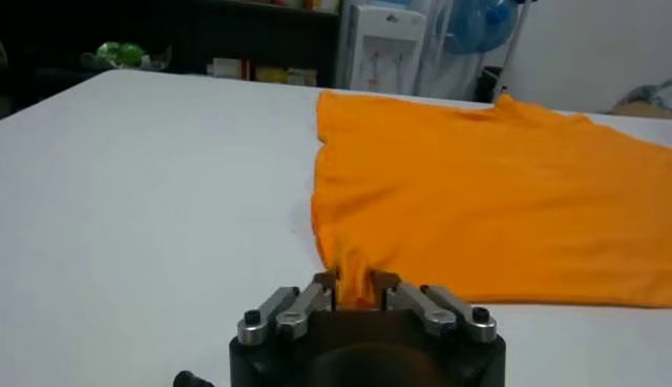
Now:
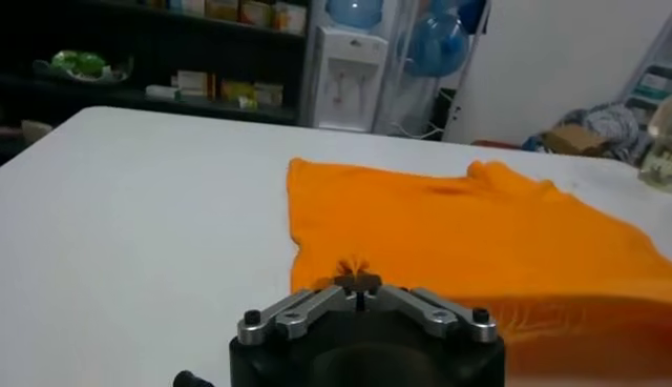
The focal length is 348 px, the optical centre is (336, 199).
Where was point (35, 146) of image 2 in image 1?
[54, 102]
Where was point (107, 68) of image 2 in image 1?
[146, 58]
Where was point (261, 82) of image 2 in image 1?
[295, 67]
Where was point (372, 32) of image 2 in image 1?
[410, 7]
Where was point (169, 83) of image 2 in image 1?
[205, 71]
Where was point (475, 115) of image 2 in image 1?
[522, 95]
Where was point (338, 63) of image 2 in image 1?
[374, 41]
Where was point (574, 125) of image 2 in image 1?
[641, 103]
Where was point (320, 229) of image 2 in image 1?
[352, 179]
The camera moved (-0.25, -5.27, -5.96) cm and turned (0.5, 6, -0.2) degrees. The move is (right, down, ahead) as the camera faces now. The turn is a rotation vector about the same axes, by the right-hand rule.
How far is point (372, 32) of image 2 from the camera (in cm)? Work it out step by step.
Same point in image 1: (410, 7)
Lens distortion: small
With the camera's turn undone = (410, 7) rotated by (-0.5, -6, 0.2) degrees = (373, 14)
Parallax in y = 14 − 32 = -18 px
Pixels from centre = 14 − 199 = -185 px
Depth = (focal length × move down − pixels from centre × move ahead) / parallax = (348 × (-5.27) − (-185) × (-5.96)) / (-18) = (-1833.96 − 1102.6) / (-18) = -2936.56 / (-18) = 163.1 cm
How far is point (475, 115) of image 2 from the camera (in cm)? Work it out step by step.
Same point in image 1: (522, 95)
Lens distortion: small
With the camera's turn undone = (522, 95) rotated by (-0.5, -6, 0.2) degrees = (477, 104)
Parallax in y = 104 − 115 = -11 px
Pixels from centre = 104 − 199 = -95 px
Depth = (focal length × move down − pixels from centre × move ahead) / parallax = (348 × (-5.27) − (-95) × (-5.96)) / (-11) = (-1833.96 − 566.2) / (-11) = -2400.16 / (-11) = 218.2 cm
